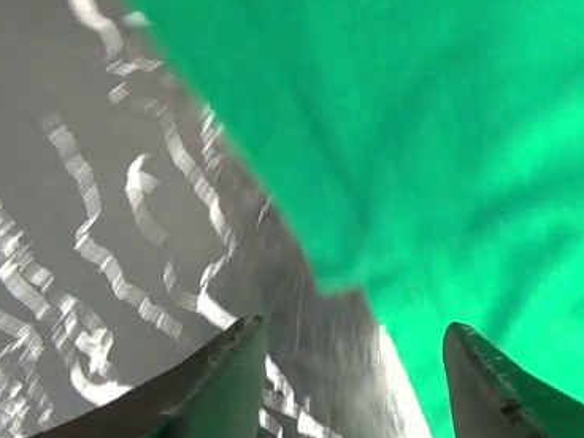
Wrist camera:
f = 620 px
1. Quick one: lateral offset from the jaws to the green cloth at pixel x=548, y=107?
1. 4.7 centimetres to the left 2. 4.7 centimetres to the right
2
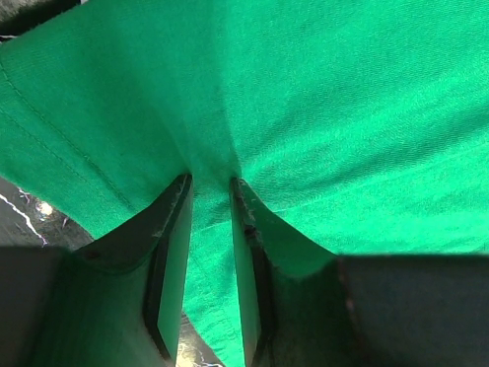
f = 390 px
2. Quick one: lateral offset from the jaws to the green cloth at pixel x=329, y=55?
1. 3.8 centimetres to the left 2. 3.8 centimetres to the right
2
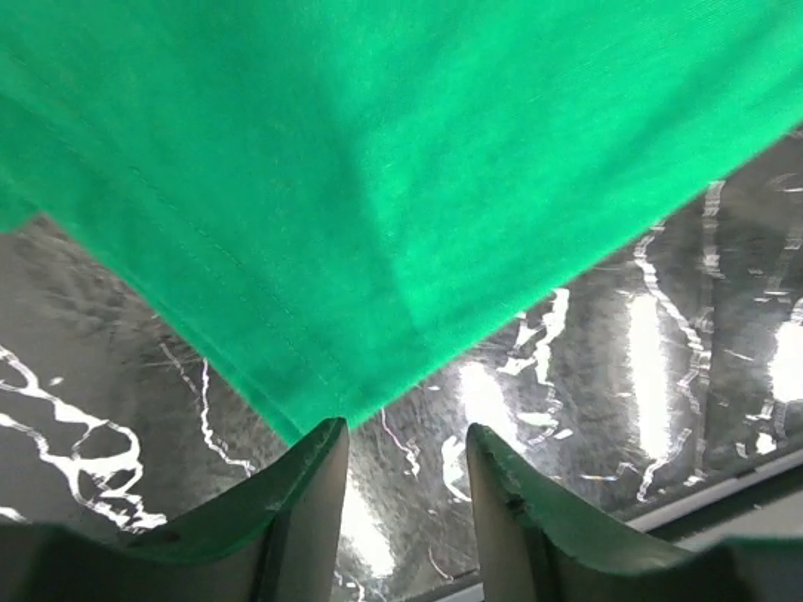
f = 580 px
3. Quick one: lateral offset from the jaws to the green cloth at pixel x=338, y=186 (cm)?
1.7 centimetres to the left
